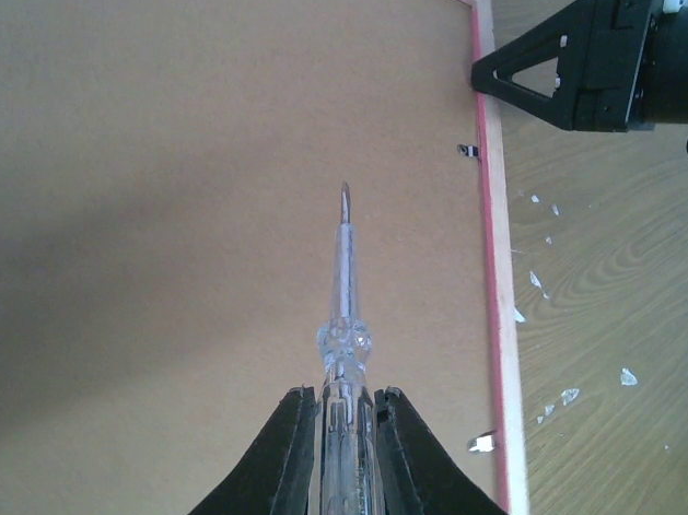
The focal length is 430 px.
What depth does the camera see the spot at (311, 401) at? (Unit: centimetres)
8.3 centimetres
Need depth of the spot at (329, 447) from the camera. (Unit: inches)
2.7 inches
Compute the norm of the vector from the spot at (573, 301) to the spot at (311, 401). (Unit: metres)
0.282 metres
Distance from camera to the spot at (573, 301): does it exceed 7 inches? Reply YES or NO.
YES
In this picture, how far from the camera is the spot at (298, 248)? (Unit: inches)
8.7 inches
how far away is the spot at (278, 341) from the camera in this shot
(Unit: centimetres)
20.6 centimetres
